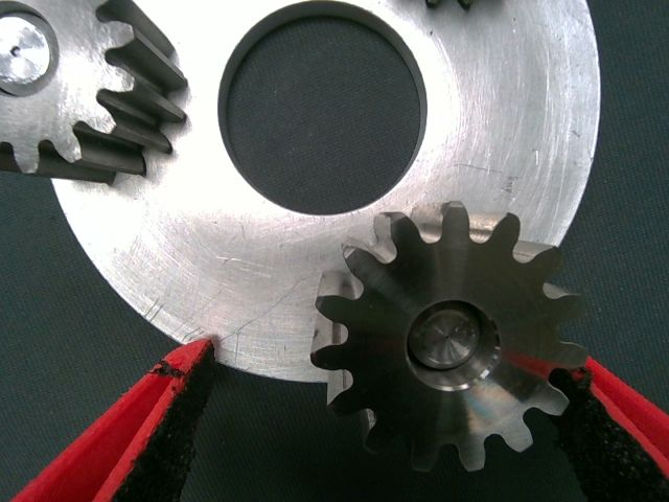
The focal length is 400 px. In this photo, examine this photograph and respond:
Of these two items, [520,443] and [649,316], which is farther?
[649,316]

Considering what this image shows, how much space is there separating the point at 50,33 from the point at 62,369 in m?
0.087

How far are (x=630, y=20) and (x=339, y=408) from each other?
0.122 m

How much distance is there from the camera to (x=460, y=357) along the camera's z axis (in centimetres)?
7.6

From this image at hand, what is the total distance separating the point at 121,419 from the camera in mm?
70

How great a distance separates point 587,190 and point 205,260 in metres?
0.105

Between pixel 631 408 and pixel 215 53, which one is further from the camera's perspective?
pixel 215 53

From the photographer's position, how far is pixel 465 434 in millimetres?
75

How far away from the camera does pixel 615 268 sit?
0.113 m

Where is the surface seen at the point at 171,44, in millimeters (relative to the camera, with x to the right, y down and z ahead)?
(-40, -48, 95)

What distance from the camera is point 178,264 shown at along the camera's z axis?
0.334 feet

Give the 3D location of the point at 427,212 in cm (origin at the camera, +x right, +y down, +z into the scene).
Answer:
(1.7, -0.6, 7.8)

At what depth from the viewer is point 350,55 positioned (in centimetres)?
10.3

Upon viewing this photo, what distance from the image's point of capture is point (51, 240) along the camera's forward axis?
107mm

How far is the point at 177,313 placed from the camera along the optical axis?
0.103 meters

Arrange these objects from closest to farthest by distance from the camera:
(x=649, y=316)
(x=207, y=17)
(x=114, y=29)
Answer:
(x=114, y=29) → (x=207, y=17) → (x=649, y=316)

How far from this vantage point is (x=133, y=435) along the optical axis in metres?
0.070

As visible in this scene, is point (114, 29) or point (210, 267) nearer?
point (114, 29)

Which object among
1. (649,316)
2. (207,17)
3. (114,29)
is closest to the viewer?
(114,29)

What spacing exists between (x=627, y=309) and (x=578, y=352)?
0.185ft

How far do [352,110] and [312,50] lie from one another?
0.060 feet

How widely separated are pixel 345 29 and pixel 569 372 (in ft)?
0.313

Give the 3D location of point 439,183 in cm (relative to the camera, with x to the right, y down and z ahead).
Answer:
(2.5, -1.6, 10.1)
